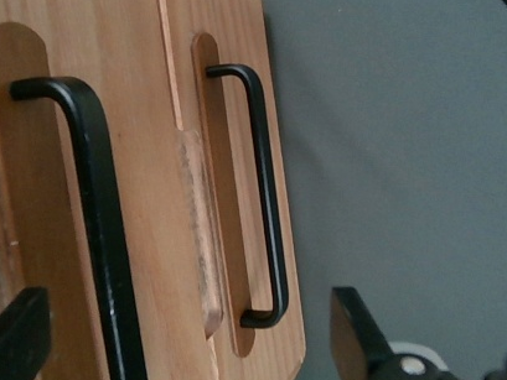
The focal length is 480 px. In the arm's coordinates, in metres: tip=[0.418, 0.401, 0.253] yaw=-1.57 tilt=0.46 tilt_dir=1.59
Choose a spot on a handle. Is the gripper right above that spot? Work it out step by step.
Handle: at (260, 319)
Going straight down, the gripper lands at: (352, 152)
Error right in the picture ~ -0.030 m
Error up in the picture ~ -0.087 m
Picture right, in the arm's axes = (cos(yaw), sin(yaw)) = (cos(-1.57), sin(-1.57)) = (0.001, -1.000)
Picture up, in the arm's axes = (-sin(yaw), cos(yaw)) = (1.000, 0.001)
Move = error right * picture right + error up * picture up = -0.030 * (0.001, -1.000) + (-0.087) * (1.000, 0.001) = (-0.087, 0.030) m
Target = tip + move = (0.418, 0.401) + (-0.087, 0.030) = (0.331, 0.431) m
Length of the move = sqrt((-0.087)**2 + 0.030**2) = 0.092 m
Lined up (within 0.02 m)? 0.092 >= 0.02, so no
